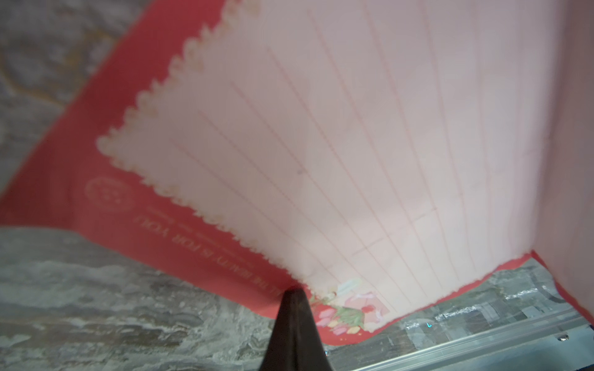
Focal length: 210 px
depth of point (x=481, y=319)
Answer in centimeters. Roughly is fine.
Depth: 16 centimeters.
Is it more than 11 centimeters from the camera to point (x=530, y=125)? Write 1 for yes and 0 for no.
0
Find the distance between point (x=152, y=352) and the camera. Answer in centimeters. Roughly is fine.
Close to 11 centimeters.
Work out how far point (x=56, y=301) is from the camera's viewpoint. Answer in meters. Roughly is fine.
Roughly 0.07 meters from the viewpoint.
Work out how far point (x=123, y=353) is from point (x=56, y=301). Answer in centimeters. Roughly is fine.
It comes to 5 centimeters.
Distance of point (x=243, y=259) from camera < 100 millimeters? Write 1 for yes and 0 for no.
1
